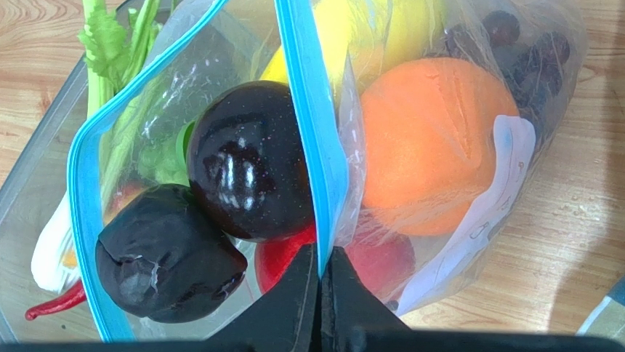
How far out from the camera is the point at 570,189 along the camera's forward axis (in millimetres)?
302

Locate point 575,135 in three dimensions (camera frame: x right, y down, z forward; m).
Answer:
(0.170, -0.026, 0.299)

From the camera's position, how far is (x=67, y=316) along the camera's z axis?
1.624ft

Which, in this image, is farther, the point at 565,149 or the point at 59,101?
the point at 59,101

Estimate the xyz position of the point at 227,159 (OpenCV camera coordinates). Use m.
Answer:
(-0.030, -0.006, 0.169)

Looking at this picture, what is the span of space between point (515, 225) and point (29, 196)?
18.82 inches

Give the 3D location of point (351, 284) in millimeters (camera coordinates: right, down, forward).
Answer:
(9, 25, 106)

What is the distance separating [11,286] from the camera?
524 mm

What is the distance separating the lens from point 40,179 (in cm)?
49.1

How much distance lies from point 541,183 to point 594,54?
8.7 cm

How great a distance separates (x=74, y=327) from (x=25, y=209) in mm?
137

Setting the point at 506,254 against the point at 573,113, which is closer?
the point at 573,113

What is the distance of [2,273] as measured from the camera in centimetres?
52.9

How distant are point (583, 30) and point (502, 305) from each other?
18.7 centimetres

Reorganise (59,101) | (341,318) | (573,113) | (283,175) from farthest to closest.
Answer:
(59,101)
(573,113)
(283,175)
(341,318)

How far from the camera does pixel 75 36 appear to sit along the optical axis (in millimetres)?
464

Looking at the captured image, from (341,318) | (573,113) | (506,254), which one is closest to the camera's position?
(341,318)

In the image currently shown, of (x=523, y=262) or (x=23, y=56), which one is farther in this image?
(x=23, y=56)

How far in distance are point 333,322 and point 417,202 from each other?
103 mm

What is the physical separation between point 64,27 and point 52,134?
0.350 feet

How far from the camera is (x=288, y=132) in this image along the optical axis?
16.7 cm

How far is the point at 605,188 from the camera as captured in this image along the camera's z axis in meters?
0.29

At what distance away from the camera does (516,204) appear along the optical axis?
12.42 inches
